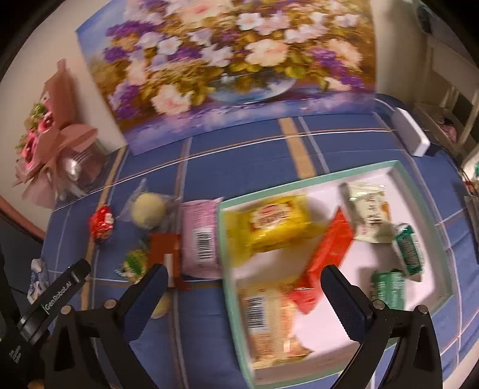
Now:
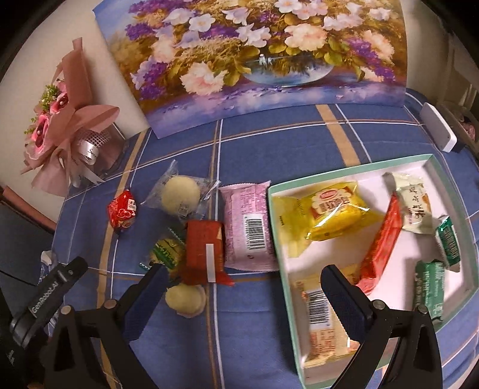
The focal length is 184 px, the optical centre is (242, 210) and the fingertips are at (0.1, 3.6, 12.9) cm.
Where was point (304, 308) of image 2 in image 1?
[245, 313]
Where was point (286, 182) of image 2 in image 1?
[236, 198]
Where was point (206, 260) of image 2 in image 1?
[166, 268]
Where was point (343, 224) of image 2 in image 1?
[283, 237]
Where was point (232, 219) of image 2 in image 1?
[186, 233]
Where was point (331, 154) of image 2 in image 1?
[287, 168]
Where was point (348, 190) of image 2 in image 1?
[289, 205]
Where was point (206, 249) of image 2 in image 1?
[166, 258]
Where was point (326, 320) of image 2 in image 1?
[263, 325]
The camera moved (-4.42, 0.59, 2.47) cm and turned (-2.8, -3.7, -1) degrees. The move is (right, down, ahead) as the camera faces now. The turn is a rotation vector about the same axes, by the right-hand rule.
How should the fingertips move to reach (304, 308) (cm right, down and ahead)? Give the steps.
Match in image 1: (245, 313)
Lens distortion: too large to triangulate
Estimated depth ≈ 14.6 cm
Right of the camera ≈ 5.8 cm
Down from the camera ≈ 9.1 cm
From the fingertips = (right, down, depth) - fingertips = (5.8, 9.1, 14.6) - (0.1, 3.6, 12.9) = (5.7, 5.5, 1.7) cm
Between the fingers? no
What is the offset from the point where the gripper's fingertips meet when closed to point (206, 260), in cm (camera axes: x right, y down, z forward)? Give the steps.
Match in image 1: (166, 268)
Lens distortion: too large to triangulate
Estimated depth ≈ 18.9 cm
Right of the camera ≈ -3.8 cm
Down from the camera ≈ 5.4 cm
From the fingertips = (right, down, depth) - fingertips = (-3.8, 5.4, 18.9) - (0.1, 3.6, 12.9) = (-3.9, 1.8, 6.0) cm
Between the fingers? no
